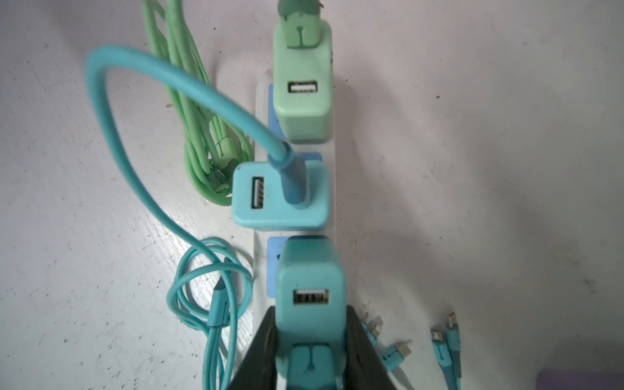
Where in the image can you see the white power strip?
(260, 243)

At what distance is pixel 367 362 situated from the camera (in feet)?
0.211

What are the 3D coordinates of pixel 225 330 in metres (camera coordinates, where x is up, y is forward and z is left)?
(-0.093, 0.156, 0.061)

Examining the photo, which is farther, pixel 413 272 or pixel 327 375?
pixel 413 272

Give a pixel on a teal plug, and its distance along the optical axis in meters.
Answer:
[310,296], 0.078 meters

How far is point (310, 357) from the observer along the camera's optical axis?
7.0cm

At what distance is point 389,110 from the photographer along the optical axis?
0.166 m

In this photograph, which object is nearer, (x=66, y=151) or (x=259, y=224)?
(x=259, y=224)

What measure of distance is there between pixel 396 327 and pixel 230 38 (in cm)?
23.8

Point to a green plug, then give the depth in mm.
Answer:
[302,77], 91 mm

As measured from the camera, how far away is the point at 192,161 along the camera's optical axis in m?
0.107

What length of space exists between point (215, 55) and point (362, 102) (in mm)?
119

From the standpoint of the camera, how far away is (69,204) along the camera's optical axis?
164mm

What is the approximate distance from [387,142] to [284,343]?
139 millimetres

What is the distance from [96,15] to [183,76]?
21.9 cm

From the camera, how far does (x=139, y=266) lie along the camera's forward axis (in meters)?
0.160

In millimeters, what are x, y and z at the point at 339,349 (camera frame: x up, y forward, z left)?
(-52, 77, -10)

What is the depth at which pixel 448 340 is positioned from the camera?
153 mm

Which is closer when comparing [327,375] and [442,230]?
[327,375]

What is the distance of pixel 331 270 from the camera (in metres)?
0.077
